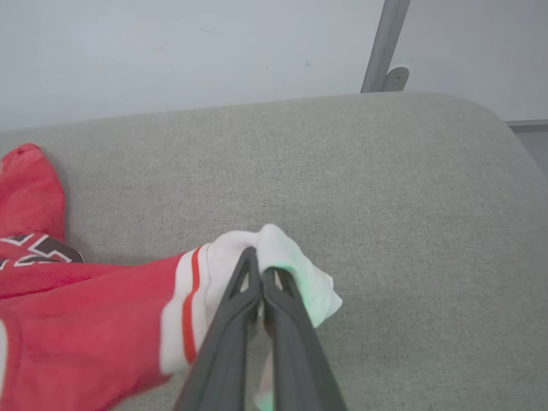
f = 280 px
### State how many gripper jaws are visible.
Two jaws

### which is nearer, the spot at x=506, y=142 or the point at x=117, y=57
The spot at x=506, y=142

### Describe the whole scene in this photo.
Dark gripper jaws reach in from the bottom edge and meet at a piece of white and pale green fabric. The fabric joins a red garment with white bands that lies on a grey surface with a rounded corner. Behind the surface is a pale, plain background with a slanted grey post.

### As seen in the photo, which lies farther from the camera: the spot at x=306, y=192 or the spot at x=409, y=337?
The spot at x=306, y=192

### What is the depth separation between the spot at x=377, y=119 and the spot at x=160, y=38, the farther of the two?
6.9 cm

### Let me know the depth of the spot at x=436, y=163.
29.9 cm

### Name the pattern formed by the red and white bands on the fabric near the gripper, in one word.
Stripes

